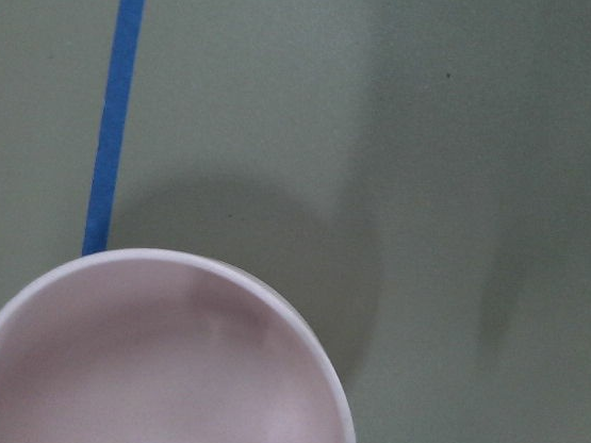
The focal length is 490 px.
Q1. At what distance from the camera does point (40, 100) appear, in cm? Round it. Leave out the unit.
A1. 20

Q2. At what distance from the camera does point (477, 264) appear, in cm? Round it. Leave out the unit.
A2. 19

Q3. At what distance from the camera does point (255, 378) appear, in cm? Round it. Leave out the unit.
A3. 19

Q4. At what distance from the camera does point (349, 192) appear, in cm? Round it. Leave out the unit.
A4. 19

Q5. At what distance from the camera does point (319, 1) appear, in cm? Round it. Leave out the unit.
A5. 19

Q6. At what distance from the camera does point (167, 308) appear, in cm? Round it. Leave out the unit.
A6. 18

